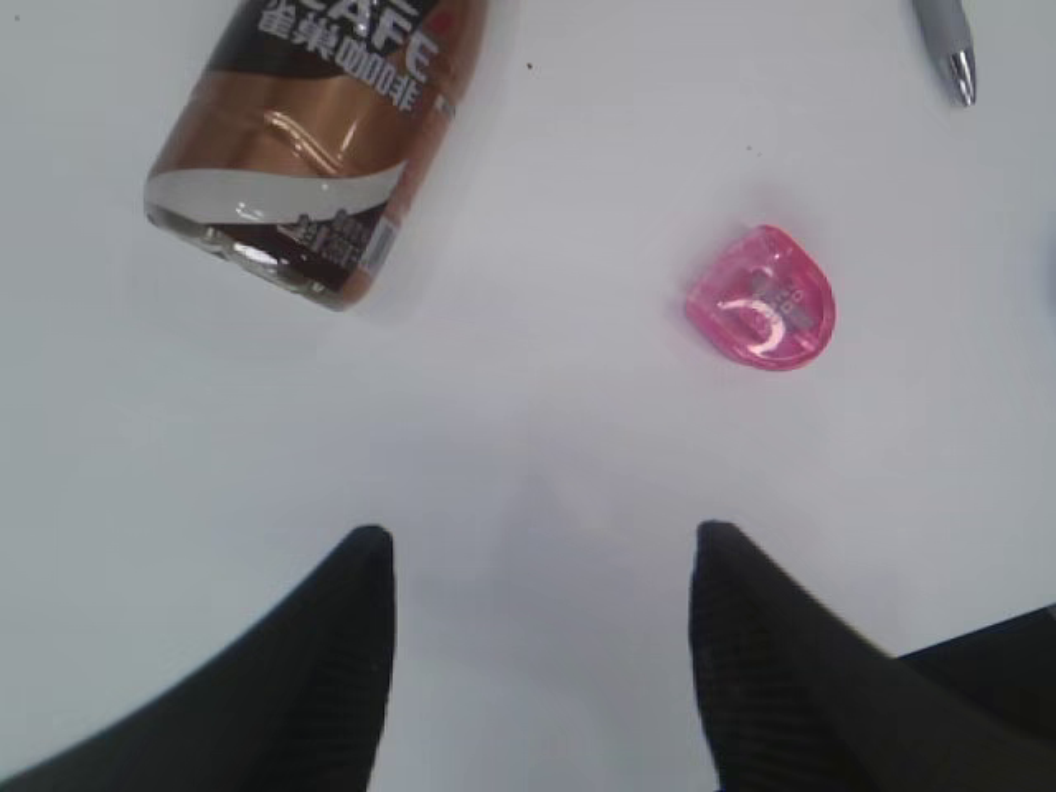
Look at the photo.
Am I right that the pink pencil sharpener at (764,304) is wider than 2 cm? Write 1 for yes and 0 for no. 1
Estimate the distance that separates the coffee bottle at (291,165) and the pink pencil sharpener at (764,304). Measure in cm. About 13.9 cm.
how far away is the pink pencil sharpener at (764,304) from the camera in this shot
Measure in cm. About 24.1 cm.
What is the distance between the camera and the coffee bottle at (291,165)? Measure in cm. About 18.0 cm.
